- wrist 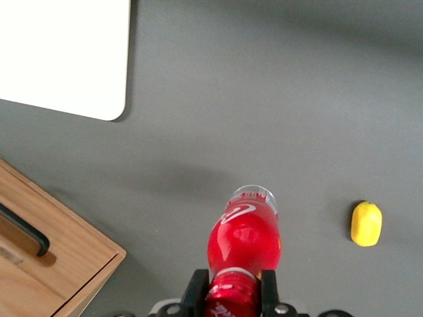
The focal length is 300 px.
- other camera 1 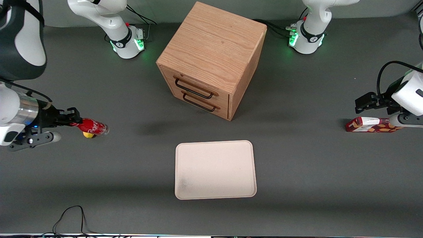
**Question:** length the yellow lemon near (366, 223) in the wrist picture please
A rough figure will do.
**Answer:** 0.08 meters

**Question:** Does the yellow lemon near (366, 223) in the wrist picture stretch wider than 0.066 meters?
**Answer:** no

